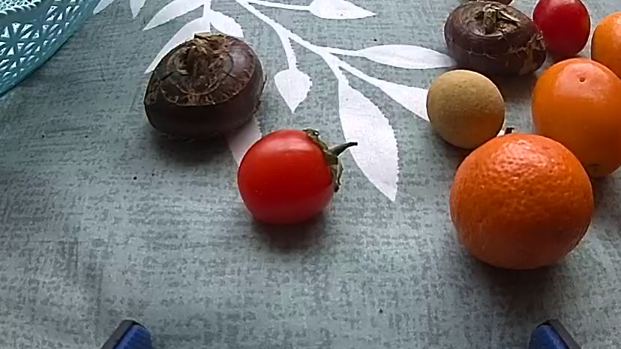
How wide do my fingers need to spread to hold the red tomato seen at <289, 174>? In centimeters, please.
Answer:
Around 3 cm.
